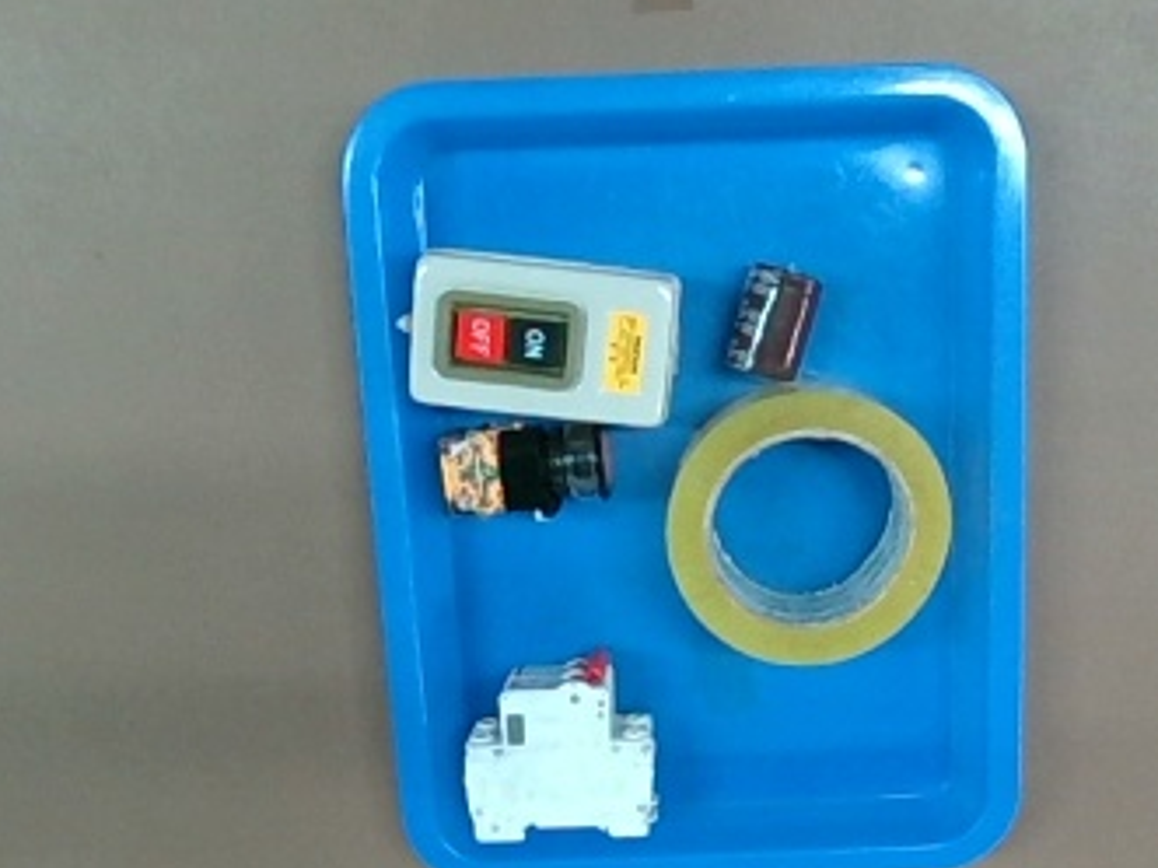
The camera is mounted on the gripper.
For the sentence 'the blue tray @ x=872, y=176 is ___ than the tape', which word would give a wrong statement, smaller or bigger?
smaller
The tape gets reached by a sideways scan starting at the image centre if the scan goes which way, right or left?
right
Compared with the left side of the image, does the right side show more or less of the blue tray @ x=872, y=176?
more
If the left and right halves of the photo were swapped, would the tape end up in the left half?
yes
